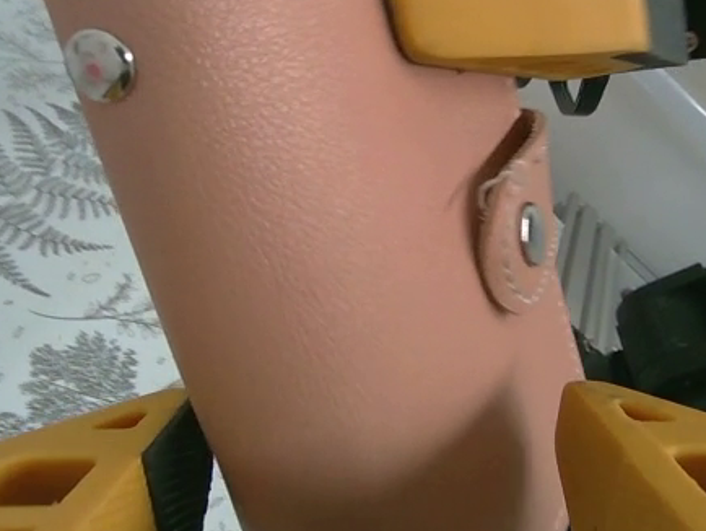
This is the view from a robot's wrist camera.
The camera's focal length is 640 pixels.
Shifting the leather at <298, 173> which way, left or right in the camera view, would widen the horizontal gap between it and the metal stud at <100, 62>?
right

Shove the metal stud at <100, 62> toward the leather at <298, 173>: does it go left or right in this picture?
right

